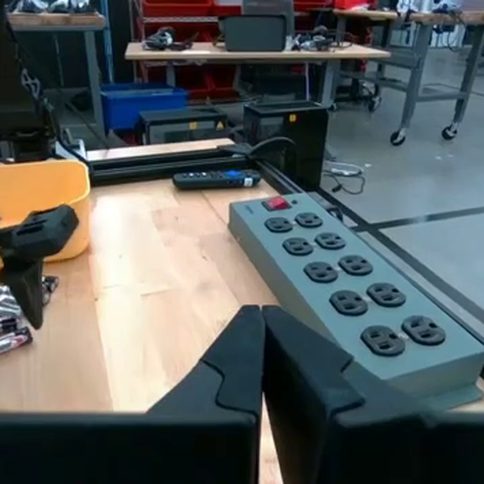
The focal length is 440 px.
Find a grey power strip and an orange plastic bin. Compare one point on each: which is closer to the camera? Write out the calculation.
Grey power strip: at (335, 283), depth ≈ 41.2 cm
Orange plastic bin: at (23, 188), depth ≈ 58.0 cm
Comparison: 41.2 < 58.0
Answer: grey power strip
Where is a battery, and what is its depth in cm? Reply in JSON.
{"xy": [18, 339], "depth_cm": 39.6}
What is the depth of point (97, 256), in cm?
52.8
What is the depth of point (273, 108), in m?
2.424
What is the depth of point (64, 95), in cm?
326.0
